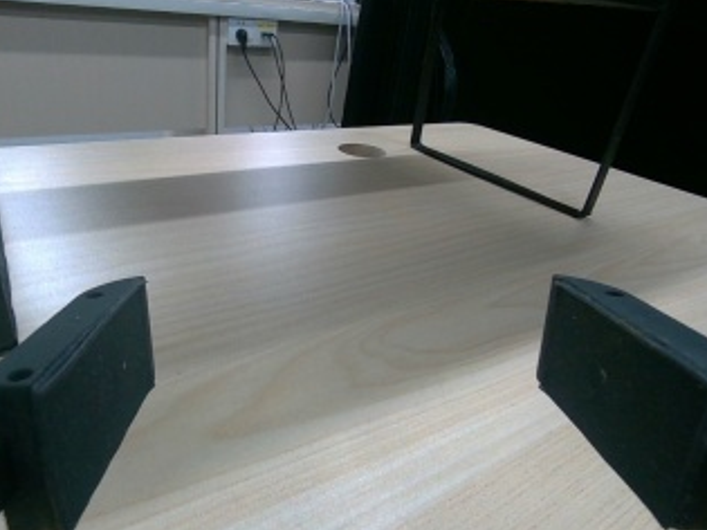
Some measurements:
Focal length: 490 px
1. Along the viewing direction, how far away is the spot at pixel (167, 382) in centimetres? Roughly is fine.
14
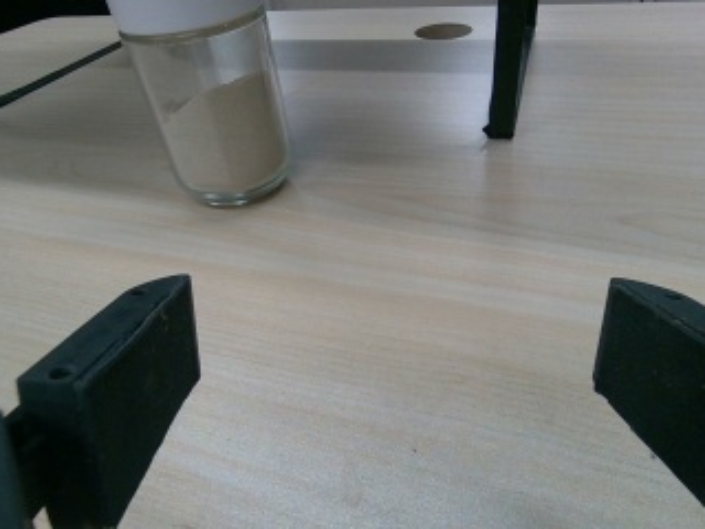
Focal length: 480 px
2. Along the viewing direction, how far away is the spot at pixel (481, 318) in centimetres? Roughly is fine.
17
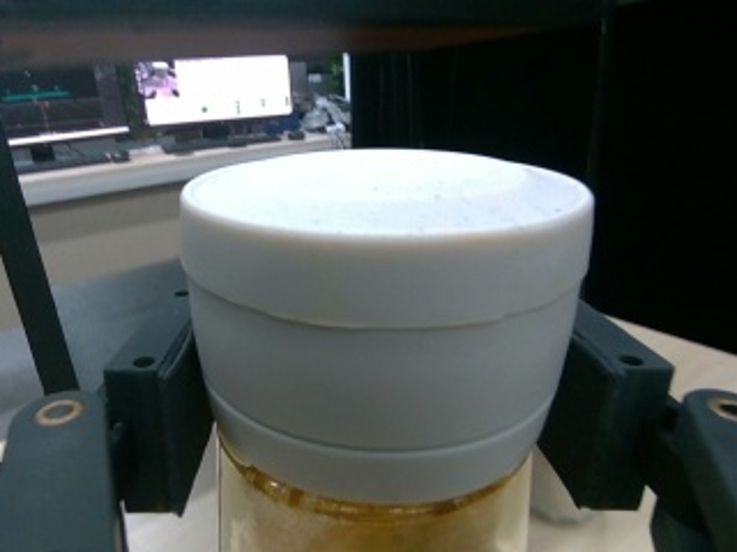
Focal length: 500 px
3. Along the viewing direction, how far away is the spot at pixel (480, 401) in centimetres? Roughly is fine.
6
